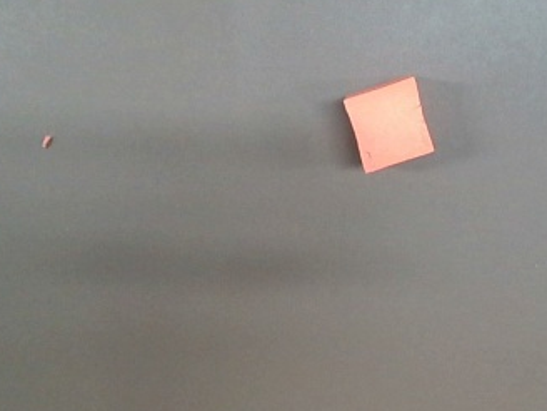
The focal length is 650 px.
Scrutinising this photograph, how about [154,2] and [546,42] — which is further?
[154,2]

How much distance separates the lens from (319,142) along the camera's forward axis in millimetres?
599

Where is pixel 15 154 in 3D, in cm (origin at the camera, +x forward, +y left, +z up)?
(65.1, 24.2, 4.6)

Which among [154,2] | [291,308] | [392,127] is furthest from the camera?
[291,308]

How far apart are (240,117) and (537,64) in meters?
0.267

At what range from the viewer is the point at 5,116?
0.644 m

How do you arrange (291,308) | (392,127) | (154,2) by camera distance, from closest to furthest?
1. (392,127)
2. (154,2)
3. (291,308)

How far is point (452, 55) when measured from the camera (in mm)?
562

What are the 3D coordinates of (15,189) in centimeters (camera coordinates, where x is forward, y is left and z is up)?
(66.0, 24.6, 1.3)

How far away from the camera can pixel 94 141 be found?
0.635 m

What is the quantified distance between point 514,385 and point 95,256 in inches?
17.32

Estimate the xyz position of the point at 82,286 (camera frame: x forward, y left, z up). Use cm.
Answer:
(67.2, 19.0, -8.3)

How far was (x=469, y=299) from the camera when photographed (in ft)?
1.990

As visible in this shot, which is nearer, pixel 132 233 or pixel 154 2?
pixel 154 2

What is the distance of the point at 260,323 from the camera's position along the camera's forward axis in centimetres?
64.9

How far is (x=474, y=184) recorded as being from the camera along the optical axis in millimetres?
583

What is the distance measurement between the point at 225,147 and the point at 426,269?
22.1cm

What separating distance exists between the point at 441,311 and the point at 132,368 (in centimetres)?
32.6

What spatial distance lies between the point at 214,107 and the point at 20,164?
0.198 metres

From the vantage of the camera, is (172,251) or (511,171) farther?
(172,251)

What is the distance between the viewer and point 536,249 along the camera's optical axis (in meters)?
0.585

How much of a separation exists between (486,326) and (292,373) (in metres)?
0.202

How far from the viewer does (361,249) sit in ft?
2.016
